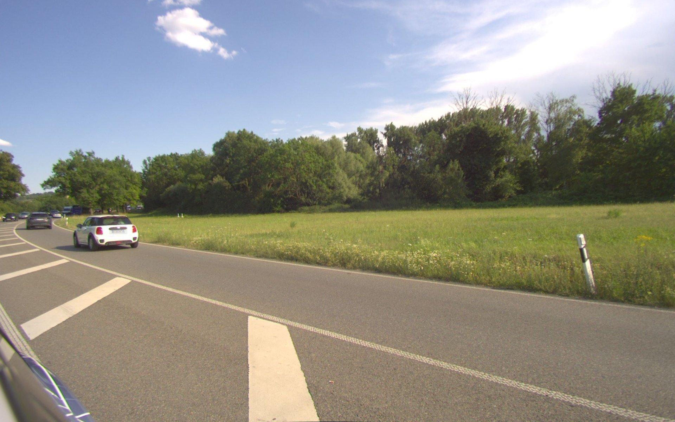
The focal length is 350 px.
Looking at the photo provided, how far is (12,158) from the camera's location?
223 ft

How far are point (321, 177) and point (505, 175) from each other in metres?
37.4

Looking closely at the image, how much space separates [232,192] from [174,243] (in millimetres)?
63554

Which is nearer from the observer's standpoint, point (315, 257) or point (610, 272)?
point (610, 272)

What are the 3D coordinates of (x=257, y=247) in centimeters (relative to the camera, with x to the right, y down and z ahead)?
(-287, 139, 1341)

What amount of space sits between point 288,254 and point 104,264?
547 cm

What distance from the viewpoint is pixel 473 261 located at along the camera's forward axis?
8063mm

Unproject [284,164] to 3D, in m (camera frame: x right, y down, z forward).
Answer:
(-8.46, -7.77, 61.68)

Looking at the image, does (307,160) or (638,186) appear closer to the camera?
(638,186)

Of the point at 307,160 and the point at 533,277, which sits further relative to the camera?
the point at 307,160

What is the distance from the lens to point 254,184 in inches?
2810

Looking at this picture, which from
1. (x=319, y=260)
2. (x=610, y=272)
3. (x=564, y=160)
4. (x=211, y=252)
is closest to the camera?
(x=610, y=272)

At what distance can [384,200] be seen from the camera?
55.0 meters

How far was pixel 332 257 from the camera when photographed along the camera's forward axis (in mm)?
9983

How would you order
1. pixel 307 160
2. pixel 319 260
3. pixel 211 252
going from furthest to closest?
1. pixel 307 160
2. pixel 211 252
3. pixel 319 260

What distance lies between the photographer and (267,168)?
218 ft

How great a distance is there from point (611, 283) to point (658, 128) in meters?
38.8

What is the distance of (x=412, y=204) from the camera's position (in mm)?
49428

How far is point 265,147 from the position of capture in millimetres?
71603

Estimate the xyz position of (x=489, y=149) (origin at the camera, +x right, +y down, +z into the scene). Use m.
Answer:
(22.08, -8.24, 49.39)

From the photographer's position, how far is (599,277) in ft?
19.7

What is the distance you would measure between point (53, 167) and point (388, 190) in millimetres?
75048

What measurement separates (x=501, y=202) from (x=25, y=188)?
88334 mm
